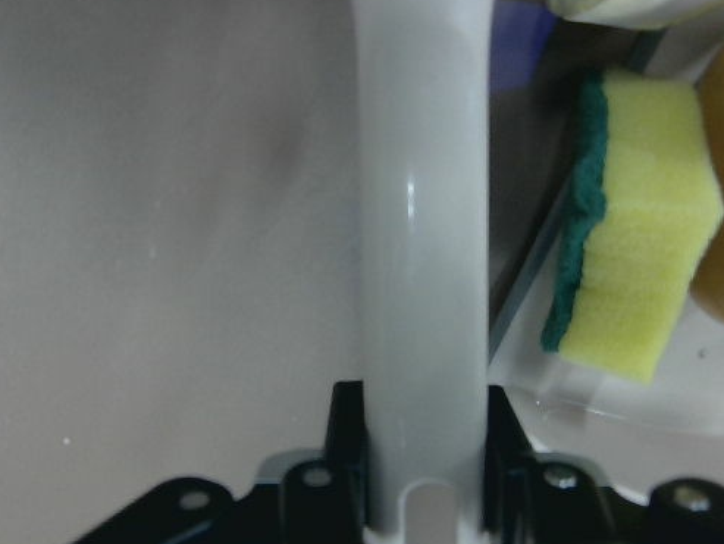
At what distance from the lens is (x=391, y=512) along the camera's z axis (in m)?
0.131

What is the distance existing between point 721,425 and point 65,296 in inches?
9.35

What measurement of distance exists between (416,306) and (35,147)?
0.104 metres

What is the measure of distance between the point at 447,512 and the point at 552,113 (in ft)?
0.378

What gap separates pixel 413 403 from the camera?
0.127 m

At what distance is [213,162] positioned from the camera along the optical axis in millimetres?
177

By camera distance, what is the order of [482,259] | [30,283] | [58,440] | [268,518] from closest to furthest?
1. [268,518]
2. [482,259]
3. [30,283]
4. [58,440]

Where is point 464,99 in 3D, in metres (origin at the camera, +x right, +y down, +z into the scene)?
(0.018, -0.030, 0.119)

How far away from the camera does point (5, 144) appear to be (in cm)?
16.4

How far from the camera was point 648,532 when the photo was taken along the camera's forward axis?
0.340ft

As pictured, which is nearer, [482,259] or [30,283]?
[482,259]

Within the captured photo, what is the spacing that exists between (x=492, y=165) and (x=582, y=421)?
0.105m

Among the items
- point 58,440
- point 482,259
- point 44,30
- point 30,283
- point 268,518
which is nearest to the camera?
point 268,518

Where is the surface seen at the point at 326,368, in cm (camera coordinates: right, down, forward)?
(-1.1, 2.9, 21.1)

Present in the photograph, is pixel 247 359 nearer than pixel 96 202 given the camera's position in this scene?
No

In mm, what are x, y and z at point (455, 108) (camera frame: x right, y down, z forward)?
(16, -29, 119)

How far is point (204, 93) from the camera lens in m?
0.170

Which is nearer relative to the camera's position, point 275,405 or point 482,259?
point 482,259

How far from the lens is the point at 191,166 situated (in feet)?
0.579

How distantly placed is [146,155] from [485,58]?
0.092 m

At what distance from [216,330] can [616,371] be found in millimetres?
107

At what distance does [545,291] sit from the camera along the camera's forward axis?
21.7 cm

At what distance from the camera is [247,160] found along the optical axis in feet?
0.588
